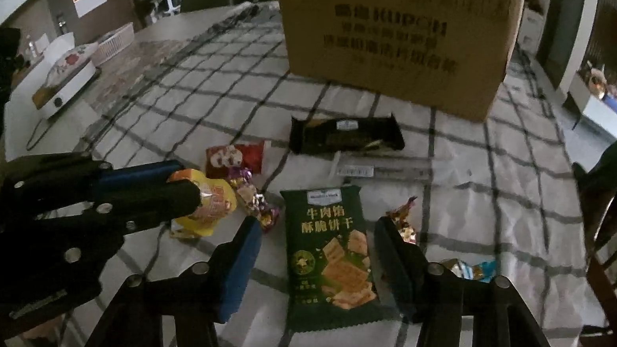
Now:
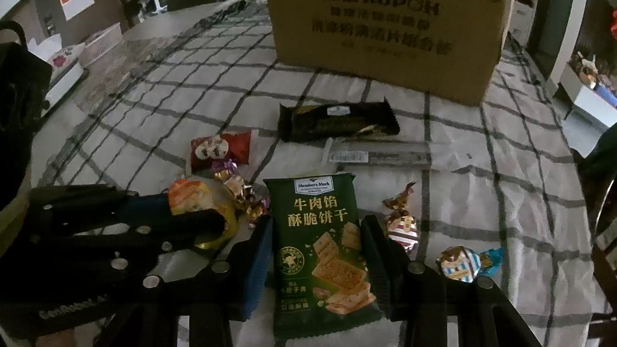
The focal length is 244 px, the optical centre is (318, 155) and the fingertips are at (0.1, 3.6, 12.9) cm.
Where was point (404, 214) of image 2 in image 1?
[404, 226]
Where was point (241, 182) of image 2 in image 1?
[254, 190]
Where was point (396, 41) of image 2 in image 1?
[405, 57]
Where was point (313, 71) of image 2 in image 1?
[324, 83]
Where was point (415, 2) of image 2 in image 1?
[424, 21]
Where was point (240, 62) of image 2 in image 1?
[253, 71]
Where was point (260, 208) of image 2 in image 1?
[269, 215]
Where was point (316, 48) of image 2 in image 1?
[327, 61]
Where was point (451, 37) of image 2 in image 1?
[457, 55]
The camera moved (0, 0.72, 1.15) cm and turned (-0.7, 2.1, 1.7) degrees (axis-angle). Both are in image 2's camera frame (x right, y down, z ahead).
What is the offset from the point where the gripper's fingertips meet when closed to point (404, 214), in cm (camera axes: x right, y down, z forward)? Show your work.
In image 1: (404, 226)
Lens distortion: small
With the camera's turn undone = (404, 226) rotated by (0.7, -2.1, -1.7) degrees = (396, 220)
Shift in x = 396 − 404 = -8 px, too small to triangulate
Estimated depth ≈ 12.7 cm
Right of the camera ≈ 4.8 cm
Down from the camera ≈ 3.3 cm
From the fingertips = (right, down, depth) − fingertips = (4.8, 3.3, 12.7) − (0.1, 3.6, 12.9) = (4.7, -0.3, -0.2) cm
Between the fingers? maybe
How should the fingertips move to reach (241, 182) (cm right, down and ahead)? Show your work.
In image 1: (254, 190)
Lens distortion: small
With the camera's turn undone = (254, 190) rotated by (0.7, -2.1, -1.7) degrees = (246, 189)
Shift in y = 189 − 182 = 7 px, too small to triangulate
Estimated depth ≈ 14.3 cm
Right of the camera = (x − centre x) × depth / focal length = (241 − 318) × 14.3 / 244 = -4.5 cm
Down from the camera = (y − centre y) × depth / focal length = (182 − 155) × 14.3 / 244 = 1.6 cm
From the fingertips = (right, down, depth) − fingertips = (-4.5, 1.6, 14.3) − (0.1, 3.6, 12.9) = (-4.6, -2.0, 1.4) cm
Between the fingers? no
